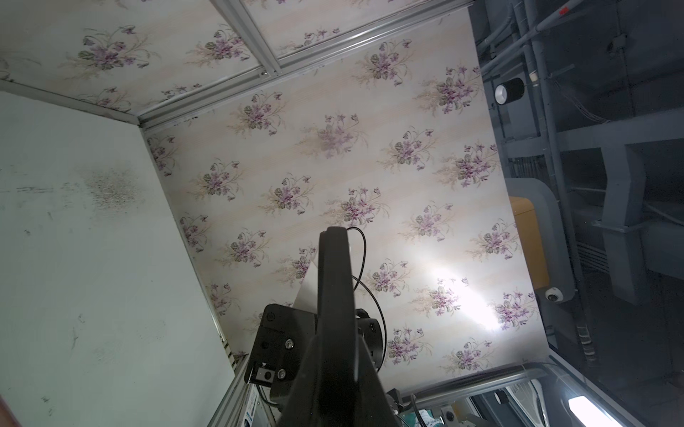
[request] Give the depth of the surface at <238, 414> relative to the camera. [millimeters]
[reply] Around 670 mm.
[request] Is the surface at <610, 39> less than 3900 mm away from where the picture was taken?
[reply] Yes.
[request] Please compare the surface at <590, 93> and the surface at <486, 194> and say which is nearer to the camera.
[reply] The surface at <486, 194>.
[request] Is the surface at <480, 373> nearer than 1600 mm to the camera or not?
[reply] Yes.
[request] Is distance camera to the surface at <154, 24> smaller than 200 mm?
[reply] No.
[request] Where along the depth axis is the surface at <231, 405>, counting from the camera? [millimeters]
[reply] Around 655 mm.
